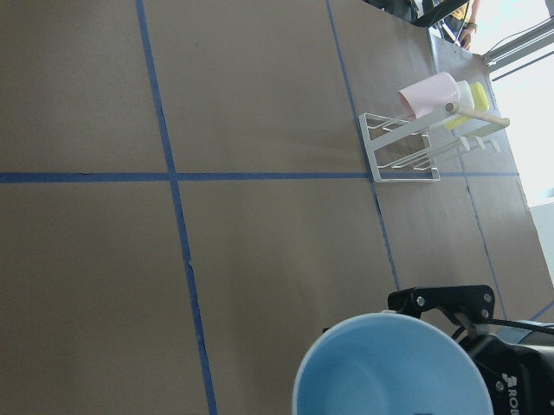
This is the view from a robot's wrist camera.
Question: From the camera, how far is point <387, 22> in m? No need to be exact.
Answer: 0.94m, roughly.

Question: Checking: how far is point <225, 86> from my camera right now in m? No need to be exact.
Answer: It's roughly 0.56m from the lens.

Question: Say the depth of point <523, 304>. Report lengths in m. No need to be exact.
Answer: Estimated at 1.04m.

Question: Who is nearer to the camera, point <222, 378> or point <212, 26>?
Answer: Point <222, 378>, I think.

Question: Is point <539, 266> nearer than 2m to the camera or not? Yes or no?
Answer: yes

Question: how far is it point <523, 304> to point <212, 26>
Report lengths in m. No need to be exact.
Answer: About 1.01m.

